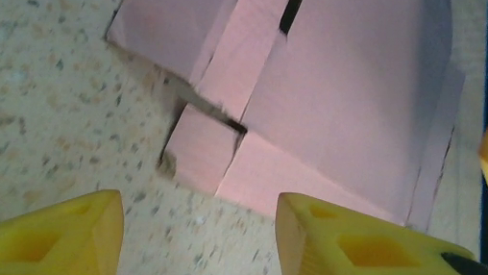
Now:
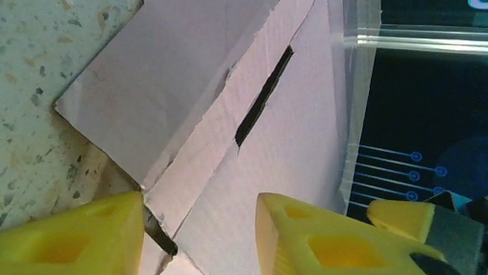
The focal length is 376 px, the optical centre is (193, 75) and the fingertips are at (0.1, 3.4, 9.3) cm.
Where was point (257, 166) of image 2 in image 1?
[315, 49]
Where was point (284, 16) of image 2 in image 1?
out of view
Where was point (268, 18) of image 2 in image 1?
out of view
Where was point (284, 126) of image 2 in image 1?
[338, 7]
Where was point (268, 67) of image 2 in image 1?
out of view
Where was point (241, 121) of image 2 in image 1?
[283, 12]
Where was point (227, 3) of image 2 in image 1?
out of view
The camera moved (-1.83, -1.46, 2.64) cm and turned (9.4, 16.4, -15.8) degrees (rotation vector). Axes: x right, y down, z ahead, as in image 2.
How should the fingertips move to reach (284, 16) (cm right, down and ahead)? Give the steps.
Same point in image 1: out of view, so can't triangulate
Estimated depth: about 13.6 cm
Right of the camera = (x - centre x) * depth / focal length = (284 - 193) * 13.6 / 376 = 3.3 cm
Down from the camera = (y - centre y) * depth / focal length = (16 - 75) * 13.6 / 376 = -2.1 cm
From the fingertips = (right, down, depth) - fingertips = (3.3, -2.1, 13.6) - (0.1, 3.4, 9.3) = (3.2, -5.5, 4.3) cm
Between the fingers? no
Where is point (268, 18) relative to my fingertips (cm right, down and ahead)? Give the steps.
Same point in image 1: out of view, so can't triangulate
Estimated depth: about 12.3 cm
Right of the camera = (x - centre x) * depth / focal length = (268 - 193) * 12.3 / 376 = 2.5 cm
Down from the camera = (y - centre y) * depth / focal length = (18 - 75) * 12.3 / 376 = -1.9 cm
From the fingertips = (right, down, depth) - fingertips = (2.5, -1.9, 12.3) - (0.1, 3.4, 9.3) = (2.4, -5.3, 3.0) cm
Between the fingers? no
